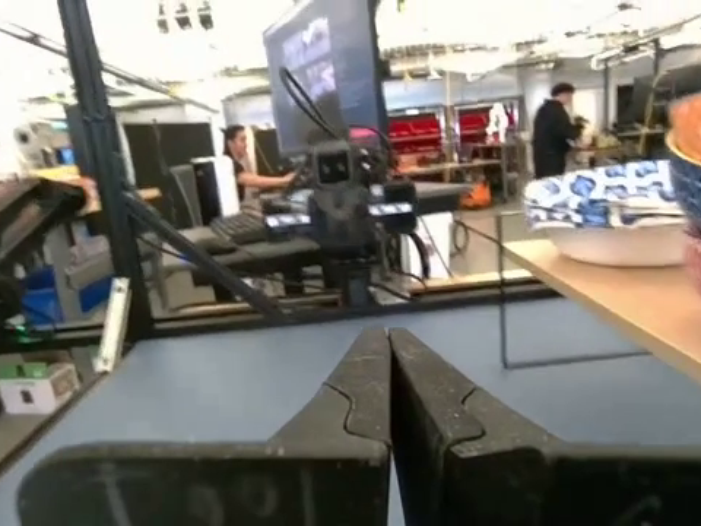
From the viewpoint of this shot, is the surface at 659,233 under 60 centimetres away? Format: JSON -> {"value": true}
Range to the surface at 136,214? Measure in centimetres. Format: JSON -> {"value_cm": 76.1}
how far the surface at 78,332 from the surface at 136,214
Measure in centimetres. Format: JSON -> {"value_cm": 26.0}
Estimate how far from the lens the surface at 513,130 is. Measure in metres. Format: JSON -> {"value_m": 4.695}
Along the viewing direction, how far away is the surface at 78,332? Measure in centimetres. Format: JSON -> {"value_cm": 83.6}
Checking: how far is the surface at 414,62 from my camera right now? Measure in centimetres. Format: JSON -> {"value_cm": 460.0}
